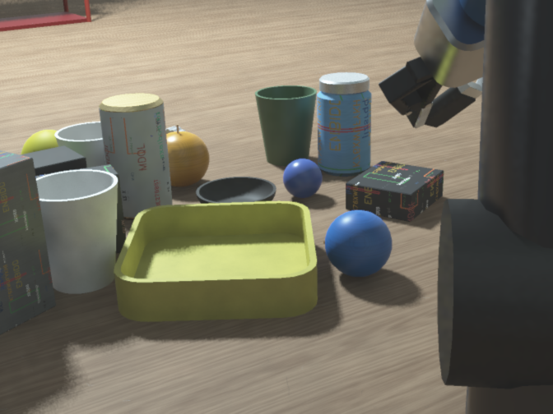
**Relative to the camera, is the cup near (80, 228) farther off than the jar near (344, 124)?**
no

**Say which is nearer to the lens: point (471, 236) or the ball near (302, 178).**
point (471, 236)

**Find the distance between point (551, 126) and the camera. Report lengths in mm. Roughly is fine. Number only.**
199

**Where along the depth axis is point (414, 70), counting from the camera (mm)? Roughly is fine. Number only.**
483

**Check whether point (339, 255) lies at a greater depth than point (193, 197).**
no

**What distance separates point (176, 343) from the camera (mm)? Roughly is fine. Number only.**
559

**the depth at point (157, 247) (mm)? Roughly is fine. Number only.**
714

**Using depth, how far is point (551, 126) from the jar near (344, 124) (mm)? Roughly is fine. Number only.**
671

